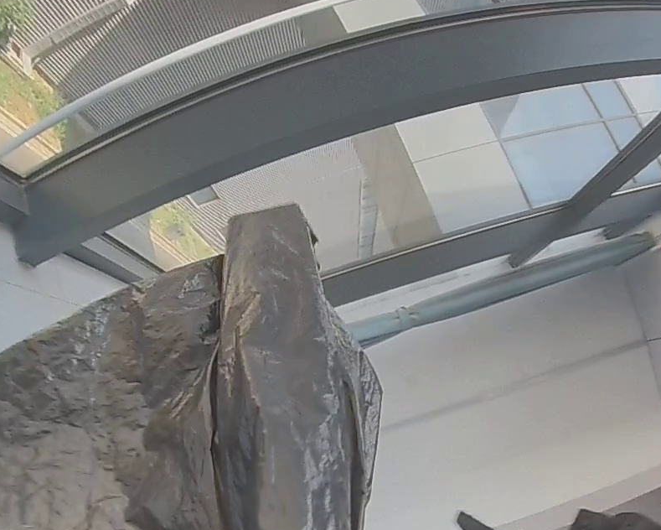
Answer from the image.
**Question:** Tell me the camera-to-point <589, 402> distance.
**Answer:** I'd say 2.93 metres.

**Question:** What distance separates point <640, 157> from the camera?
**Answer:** 1.66 metres, roughly.

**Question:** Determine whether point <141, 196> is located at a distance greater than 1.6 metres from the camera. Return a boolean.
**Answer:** false

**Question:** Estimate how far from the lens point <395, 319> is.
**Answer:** I'd say 2.89 metres.

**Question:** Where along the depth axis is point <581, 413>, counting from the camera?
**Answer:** About 2.89 metres from the camera.

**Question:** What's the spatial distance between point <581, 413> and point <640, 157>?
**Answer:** They're about 2.04 metres apart.

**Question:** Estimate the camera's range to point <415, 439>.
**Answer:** About 2.87 metres.

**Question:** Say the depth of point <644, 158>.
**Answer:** Point <644, 158> sits about 1.65 metres away.

